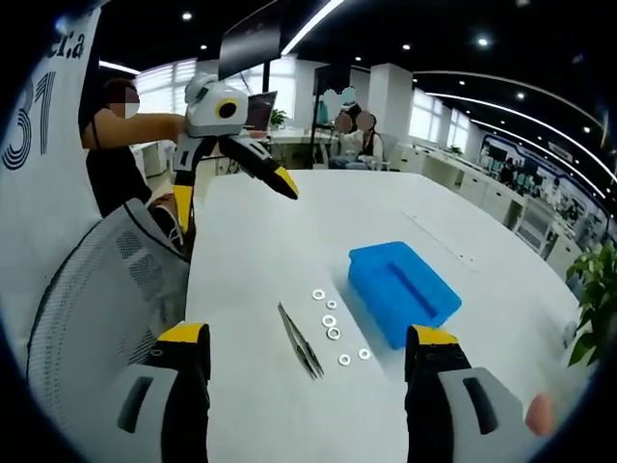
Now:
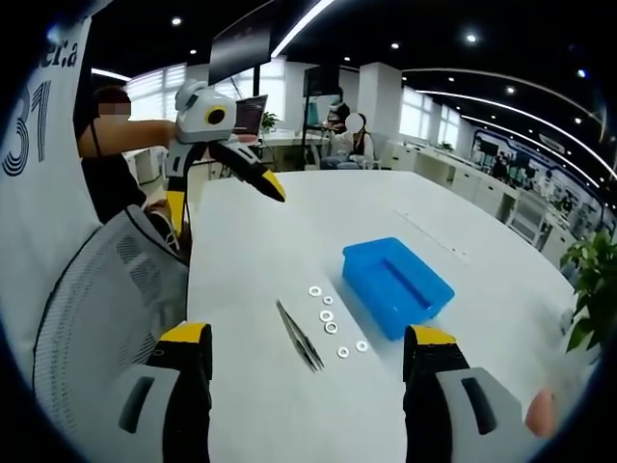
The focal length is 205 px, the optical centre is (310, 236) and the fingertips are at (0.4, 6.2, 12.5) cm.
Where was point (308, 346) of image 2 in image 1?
[308, 351]
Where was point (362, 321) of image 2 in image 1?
[366, 328]
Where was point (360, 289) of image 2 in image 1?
[365, 294]
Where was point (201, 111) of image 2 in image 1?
[211, 104]
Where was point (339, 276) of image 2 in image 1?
[344, 279]
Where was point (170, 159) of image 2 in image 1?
[178, 153]
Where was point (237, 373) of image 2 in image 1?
[236, 376]
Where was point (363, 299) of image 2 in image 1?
[368, 305]
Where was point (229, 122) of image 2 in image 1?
[241, 116]
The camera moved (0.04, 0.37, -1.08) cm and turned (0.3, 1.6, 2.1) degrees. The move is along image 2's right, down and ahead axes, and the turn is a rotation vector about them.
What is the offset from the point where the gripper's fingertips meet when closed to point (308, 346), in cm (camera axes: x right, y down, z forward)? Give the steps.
Same point in image 1: (308, 351)
Lens distortion: too large to triangulate
Depth ≈ 23.5 cm
Right of the camera ≈ -0.3 cm
Down from the camera ≈ 14.0 cm
Offset = (right, down, depth) - fingertips = (-0.3, 14.0, 23.5) - (0.4, 6.2, 12.5) = (-0.7, 7.8, 11.0) cm
Between the fingers? no
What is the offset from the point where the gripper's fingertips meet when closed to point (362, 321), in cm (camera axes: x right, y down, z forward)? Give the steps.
Same point in image 1: (366, 328)
Lens distortion: small
Without the rotation = (366, 328) rotated by (-0.3, -1.6, -2.1) degrees = (363, 327)
Parallax in y = 327 - 321 = 6 px, too small to triangulate
Depth ≈ 27.1 cm
Right of the camera ≈ 7.7 cm
Down from the camera ≈ 12.3 cm
Offset = (right, down, depth) - fingertips = (7.7, 12.3, 27.1) - (0.4, 6.2, 12.5) = (7.3, 6.1, 14.6) cm
Between the fingers? no
